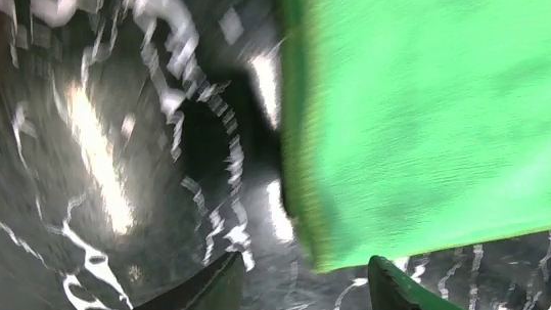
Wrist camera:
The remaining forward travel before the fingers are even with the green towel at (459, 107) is 7.2 cm.
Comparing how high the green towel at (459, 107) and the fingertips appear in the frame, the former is higher.
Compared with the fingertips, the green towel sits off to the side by 6.9 cm to the right.
